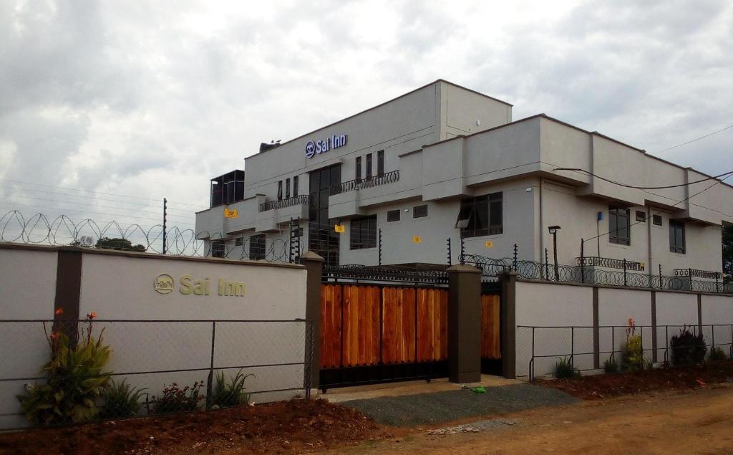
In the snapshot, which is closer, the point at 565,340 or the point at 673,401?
the point at 673,401

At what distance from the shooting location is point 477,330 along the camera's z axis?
15.8m

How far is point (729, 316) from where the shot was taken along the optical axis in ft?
89.9

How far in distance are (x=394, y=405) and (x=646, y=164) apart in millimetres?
23218

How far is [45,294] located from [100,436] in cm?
246

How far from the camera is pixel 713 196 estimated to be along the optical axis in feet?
115

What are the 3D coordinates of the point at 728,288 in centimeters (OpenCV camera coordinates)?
(2181, 367, 3575)

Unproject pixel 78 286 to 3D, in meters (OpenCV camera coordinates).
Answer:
(-4.73, 0.96, 9.73)

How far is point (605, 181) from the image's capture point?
2659cm

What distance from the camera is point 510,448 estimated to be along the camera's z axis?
9453 millimetres

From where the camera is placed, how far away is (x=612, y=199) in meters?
27.6

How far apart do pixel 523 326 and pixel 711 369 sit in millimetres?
9390

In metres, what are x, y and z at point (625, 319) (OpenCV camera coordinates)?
(9.22, 3.27, 21.14)

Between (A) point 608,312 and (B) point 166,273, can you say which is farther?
(A) point 608,312

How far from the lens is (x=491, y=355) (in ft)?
56.0

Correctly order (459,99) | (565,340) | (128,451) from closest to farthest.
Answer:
(128,451)
(565,340)
(459,99)

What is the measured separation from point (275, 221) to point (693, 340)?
25.6 meters

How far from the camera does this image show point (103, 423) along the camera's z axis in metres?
9.09

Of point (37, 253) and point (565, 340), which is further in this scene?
point (565, 340)

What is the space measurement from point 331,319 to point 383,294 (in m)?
1.69

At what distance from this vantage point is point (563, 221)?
25891 millimetres

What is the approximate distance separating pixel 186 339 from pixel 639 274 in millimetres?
23337

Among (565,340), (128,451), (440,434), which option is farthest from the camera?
(565,340)
